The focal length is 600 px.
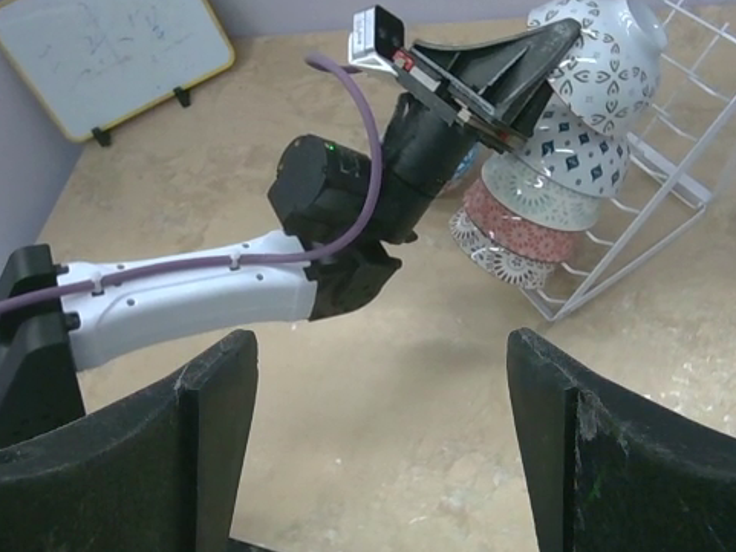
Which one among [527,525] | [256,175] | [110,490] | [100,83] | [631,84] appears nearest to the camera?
[110,490]

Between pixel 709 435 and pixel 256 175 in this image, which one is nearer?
pixel 709 435

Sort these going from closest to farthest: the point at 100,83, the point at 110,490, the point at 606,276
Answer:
the point at 110,490, the point at 606,276, the point at 100,83

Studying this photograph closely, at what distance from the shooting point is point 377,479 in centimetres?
58.5

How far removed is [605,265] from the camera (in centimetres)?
54.9

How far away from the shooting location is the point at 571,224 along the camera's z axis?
506 mm

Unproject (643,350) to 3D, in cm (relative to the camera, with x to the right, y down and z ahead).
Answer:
(25.8, 7.0, 55.3)

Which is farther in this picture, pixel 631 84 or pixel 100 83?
pixel 100 83

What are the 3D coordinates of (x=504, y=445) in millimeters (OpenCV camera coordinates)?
(128, 159, 558)

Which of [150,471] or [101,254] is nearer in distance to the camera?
[150,471]

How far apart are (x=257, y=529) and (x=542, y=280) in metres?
0.374

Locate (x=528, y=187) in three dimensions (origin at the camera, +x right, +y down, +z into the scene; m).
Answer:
(0.134, -0.074, 0.496)

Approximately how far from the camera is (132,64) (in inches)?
35.80

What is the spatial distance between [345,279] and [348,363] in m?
0.197

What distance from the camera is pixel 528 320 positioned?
603 mm

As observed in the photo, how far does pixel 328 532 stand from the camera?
57.9 centimetres

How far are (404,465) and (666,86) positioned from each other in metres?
0.509

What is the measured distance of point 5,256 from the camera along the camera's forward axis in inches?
35.95

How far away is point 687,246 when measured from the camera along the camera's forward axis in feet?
1.905

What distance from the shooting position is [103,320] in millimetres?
405

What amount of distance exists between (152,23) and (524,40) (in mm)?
668

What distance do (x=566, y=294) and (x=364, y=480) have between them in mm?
273

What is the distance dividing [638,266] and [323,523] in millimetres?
401
